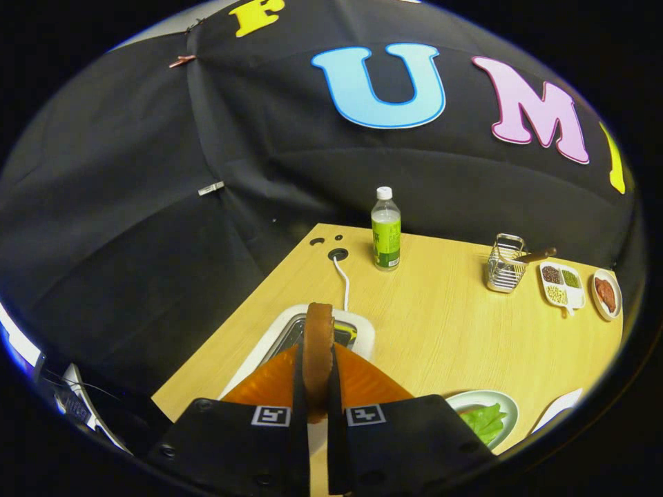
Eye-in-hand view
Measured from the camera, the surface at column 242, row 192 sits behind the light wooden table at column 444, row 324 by 39.8 centimeters.
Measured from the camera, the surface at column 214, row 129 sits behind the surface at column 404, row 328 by 23.4 centimeters.
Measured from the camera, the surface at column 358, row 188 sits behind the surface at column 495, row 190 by 18.2 centimeters.
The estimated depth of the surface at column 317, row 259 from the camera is 60.3 centimeters.
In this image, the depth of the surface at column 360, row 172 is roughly 62.4 centimeters.
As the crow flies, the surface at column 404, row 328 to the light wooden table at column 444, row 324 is 7.8 centimeters.
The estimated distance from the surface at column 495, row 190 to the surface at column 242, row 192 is 82.0 centimeters.
